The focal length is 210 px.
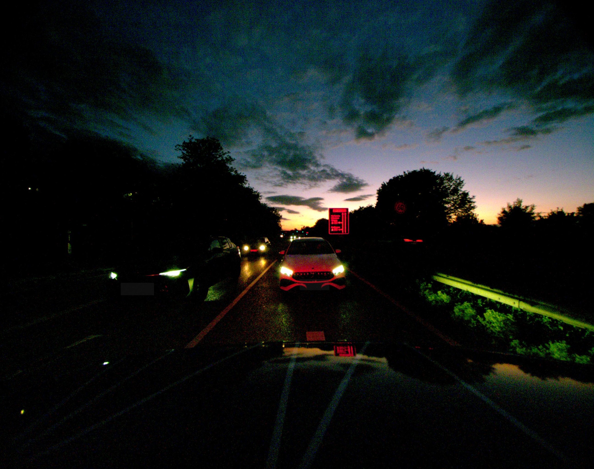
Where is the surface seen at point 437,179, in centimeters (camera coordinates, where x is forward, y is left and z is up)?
(2988, -1996, 823)

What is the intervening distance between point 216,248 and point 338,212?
21.4m

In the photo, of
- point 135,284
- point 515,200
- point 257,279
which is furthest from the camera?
point 515,200

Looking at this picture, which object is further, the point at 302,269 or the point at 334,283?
the point at 302,269

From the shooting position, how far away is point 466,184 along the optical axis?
2893cm

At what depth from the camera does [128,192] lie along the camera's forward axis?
42.0 metres

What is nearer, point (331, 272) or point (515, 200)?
point (331, 272)

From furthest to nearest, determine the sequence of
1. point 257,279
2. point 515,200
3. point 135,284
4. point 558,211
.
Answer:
1. point 558,211
2. point 515,200
3. point 257,279
4. point 135,284

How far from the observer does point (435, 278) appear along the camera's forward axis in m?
4.53

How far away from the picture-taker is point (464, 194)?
94.4ft

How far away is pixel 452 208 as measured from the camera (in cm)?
2674

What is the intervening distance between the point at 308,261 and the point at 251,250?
438 inches

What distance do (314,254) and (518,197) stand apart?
37.6m

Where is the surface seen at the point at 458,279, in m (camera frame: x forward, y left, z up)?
(4.52, -3.48, -0.91)

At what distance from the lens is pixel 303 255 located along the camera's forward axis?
7.71m

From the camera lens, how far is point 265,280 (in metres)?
7.78

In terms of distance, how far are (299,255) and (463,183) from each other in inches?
1291

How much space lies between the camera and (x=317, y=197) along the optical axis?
26.0 meters

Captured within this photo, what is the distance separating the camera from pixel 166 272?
4.50 metres

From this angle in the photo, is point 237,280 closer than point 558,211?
Yes

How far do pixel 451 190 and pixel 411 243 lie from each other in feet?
39.6

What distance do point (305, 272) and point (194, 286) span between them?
102 inches

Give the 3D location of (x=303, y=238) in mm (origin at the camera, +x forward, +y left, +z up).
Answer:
(61282, -1442, -502)
